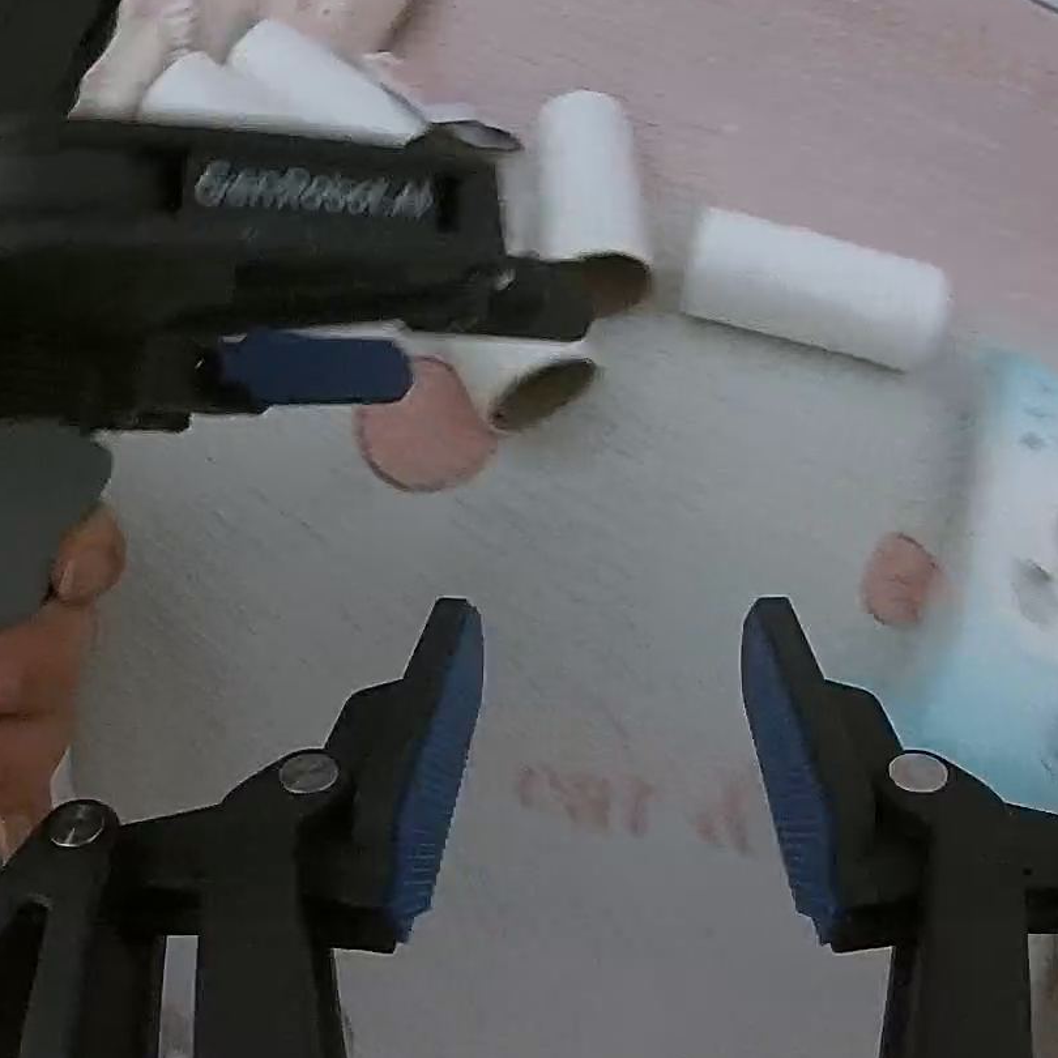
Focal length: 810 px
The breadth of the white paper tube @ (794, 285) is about 4.3 cm.
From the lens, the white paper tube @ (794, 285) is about 29.6 cm away.
